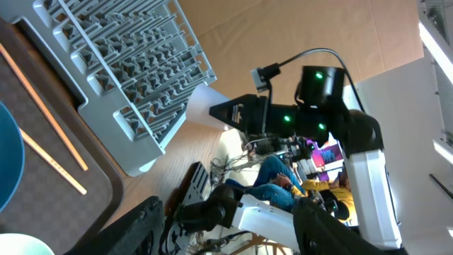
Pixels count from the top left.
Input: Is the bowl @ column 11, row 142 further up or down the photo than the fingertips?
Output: In the photo, the bowl @ column 11, row 142 appears further up.
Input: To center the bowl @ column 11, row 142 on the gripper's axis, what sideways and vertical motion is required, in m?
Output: To center the bowl @ column 11, row 142 on the tool axis, the gripper moves 0.252 m left and 0.059 m down.
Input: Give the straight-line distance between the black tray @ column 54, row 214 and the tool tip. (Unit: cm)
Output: My estimate: 33.8 cm.
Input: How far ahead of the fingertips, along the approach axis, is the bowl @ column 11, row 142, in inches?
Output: 6.3 in or so.
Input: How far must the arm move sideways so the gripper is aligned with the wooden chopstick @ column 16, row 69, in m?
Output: 0.309 m left to line up with the wooden chopstick @ column 16, row 69.
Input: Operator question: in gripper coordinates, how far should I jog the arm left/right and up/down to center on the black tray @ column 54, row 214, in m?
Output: In the gripper's frame, pointing the fingers straight at the black tray @ column 54, row 214 calls for a shift of 0.241 m left and 0.175 m down.
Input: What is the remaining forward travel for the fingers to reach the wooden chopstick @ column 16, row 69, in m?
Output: About 0.264 m along the axis.
